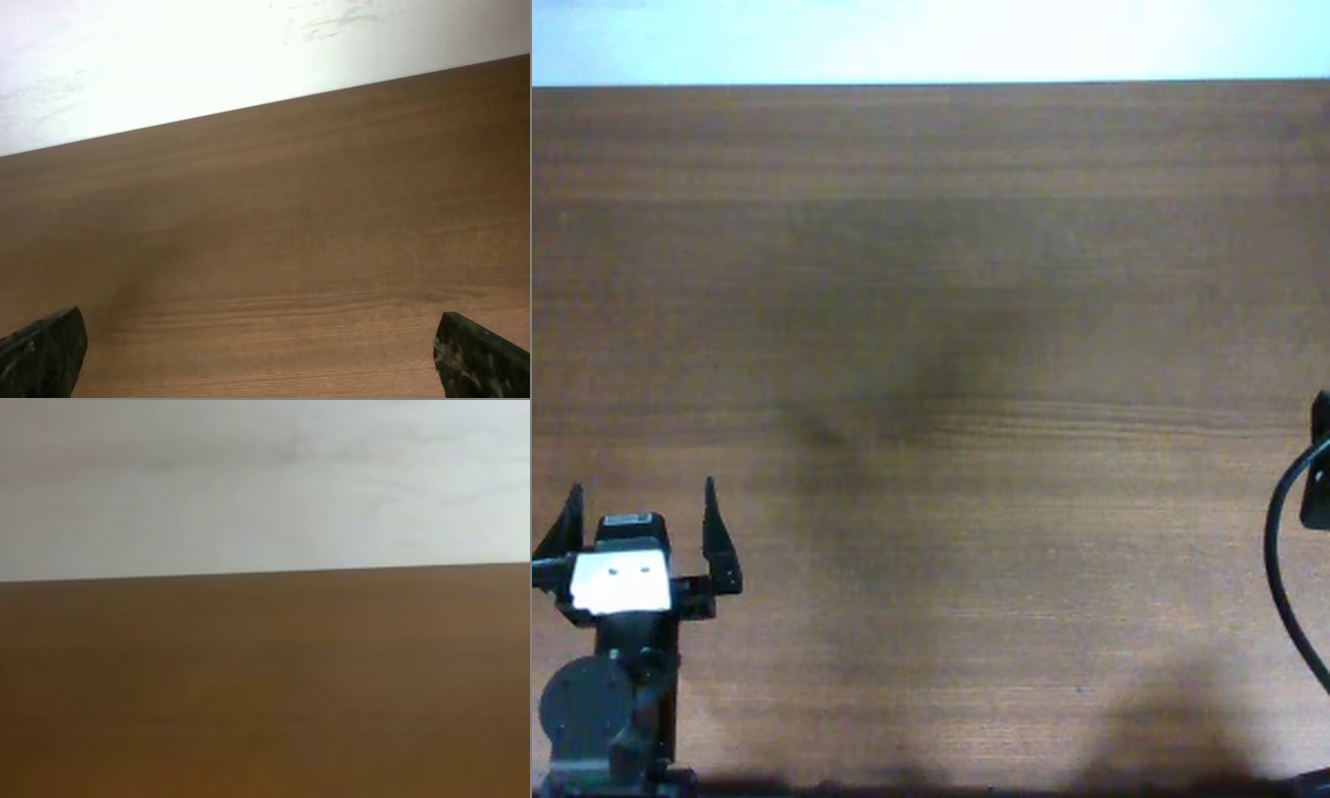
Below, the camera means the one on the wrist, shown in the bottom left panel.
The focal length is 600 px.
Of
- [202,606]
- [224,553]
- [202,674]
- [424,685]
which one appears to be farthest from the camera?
[224,553]

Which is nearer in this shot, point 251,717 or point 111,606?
point 251,717

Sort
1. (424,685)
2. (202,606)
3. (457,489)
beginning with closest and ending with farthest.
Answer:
(424,685) < (457,489) < (202,606)

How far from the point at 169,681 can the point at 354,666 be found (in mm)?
148

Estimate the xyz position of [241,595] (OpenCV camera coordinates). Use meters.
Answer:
(-0.021, -0.003, 0.620)

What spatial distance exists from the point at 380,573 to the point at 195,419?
9.19 inches

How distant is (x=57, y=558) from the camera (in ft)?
2.393

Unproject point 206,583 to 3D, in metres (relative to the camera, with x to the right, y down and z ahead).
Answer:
(-0.059, -0.015, 0.660)

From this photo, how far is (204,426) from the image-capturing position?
0.613 metres

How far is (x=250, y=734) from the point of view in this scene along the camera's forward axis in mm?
410

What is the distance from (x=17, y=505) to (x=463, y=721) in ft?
1.788

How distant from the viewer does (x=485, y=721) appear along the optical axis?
0.369 metres

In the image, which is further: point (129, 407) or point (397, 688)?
point (129, 407)

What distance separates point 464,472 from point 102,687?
0.376m

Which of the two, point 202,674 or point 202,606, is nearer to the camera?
point 202,674

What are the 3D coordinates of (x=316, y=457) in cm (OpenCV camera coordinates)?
(5.2, -13.7, 59.4)

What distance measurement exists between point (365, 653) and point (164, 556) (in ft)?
0.986

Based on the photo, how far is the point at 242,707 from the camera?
0.439m

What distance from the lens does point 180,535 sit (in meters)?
0.673

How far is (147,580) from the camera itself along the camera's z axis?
0.699 m

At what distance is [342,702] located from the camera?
42.2cm

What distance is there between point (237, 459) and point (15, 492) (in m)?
0.250

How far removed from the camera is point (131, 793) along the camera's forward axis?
14.99 inches
